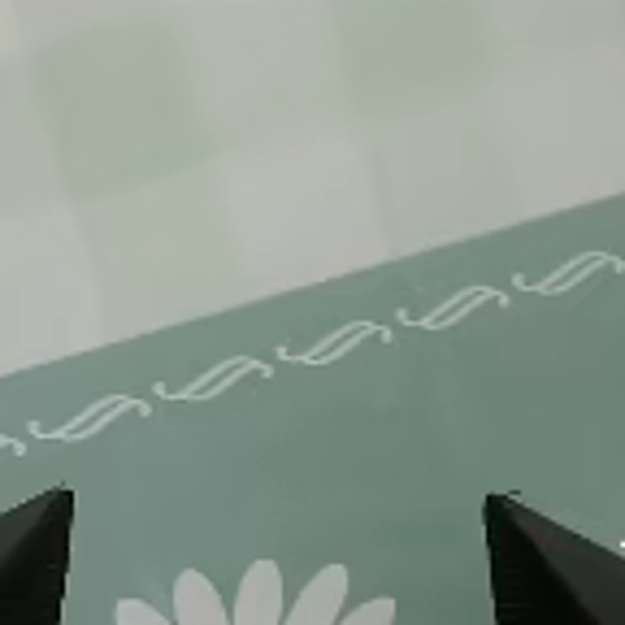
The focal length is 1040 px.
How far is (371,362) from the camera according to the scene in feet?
0.953

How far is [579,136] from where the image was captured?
0.949 feet

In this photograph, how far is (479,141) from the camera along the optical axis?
0.932ft

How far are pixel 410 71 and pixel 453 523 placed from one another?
0.423 feet

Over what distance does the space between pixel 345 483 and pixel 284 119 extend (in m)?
0.103

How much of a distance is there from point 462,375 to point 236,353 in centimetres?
6.5

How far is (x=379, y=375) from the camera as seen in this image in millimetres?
292

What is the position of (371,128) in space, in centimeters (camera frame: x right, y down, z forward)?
(1.5, -4.8, 27.8)

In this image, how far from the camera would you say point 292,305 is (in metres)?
0.283

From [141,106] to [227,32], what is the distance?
29 millimetres

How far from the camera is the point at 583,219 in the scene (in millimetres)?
294

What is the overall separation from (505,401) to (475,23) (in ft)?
0.342

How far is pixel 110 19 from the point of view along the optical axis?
0.261m

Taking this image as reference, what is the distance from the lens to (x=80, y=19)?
0.260m

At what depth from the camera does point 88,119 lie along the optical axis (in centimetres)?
26.4

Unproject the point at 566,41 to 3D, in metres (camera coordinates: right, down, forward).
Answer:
(0.068, -0.072, 0.283)

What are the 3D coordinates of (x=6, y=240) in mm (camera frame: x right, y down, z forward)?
(-78, -18, 266)

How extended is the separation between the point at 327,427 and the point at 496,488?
0.055 metres
